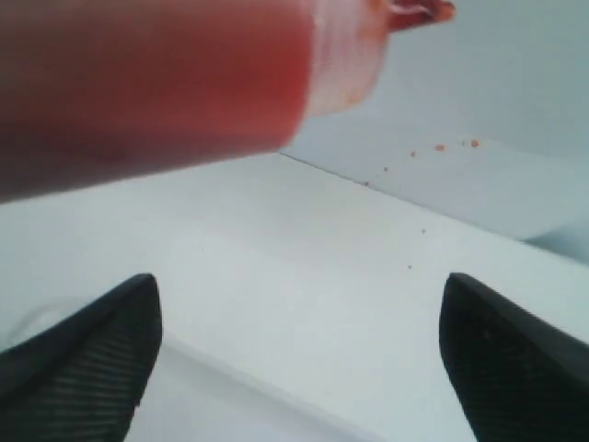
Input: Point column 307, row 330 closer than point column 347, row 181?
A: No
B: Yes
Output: B: Yes
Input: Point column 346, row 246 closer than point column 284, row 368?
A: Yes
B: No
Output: B: No
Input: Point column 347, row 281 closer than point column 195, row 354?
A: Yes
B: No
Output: B: No
